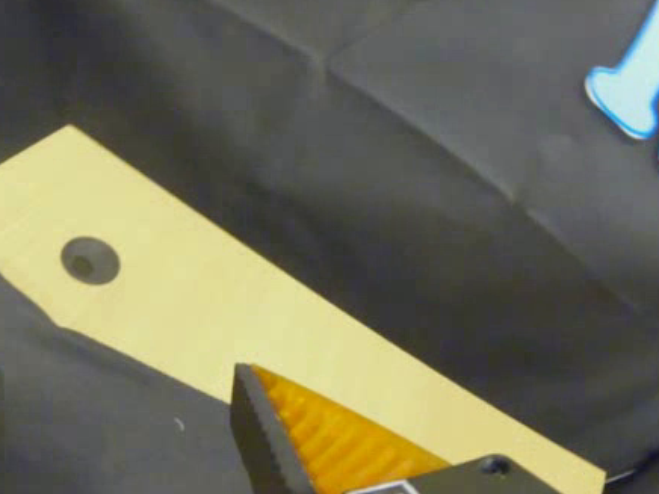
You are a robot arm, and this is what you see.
1. Who's closer to the camera, the spot at (281, 97) or the spot at (65, 287)?
The spot at (65, 287).
2. Of the two, the spot at (274, 299) and the spot at (12, 230), which one is farther back?
The spot at (274, 299).
3. From where the camera stands, is the spot at (153, 417) or the spot at (52, 192) closer?
The spot at (153, 417).
4. camera to the spot at (470, 225) distance pls
In m, please.
0.704 meters.
